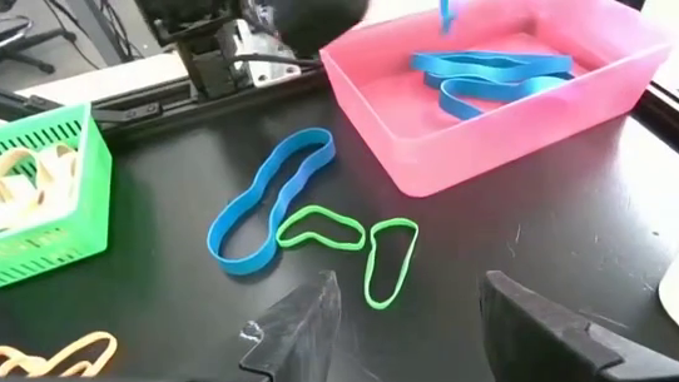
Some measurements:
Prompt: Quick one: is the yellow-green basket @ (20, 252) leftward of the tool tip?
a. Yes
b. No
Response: a. Yes

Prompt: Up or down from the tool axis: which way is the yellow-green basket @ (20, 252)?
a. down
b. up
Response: a. down

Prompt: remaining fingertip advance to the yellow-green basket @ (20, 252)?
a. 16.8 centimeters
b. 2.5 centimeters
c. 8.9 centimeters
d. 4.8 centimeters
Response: a. 16.8 centimeters

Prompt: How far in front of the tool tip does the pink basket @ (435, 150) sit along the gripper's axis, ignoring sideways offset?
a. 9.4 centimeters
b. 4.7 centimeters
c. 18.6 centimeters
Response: c. 18.6 centimeters

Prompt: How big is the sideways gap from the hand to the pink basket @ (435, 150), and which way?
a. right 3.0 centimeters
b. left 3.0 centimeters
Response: a. right 3.0 centimeters

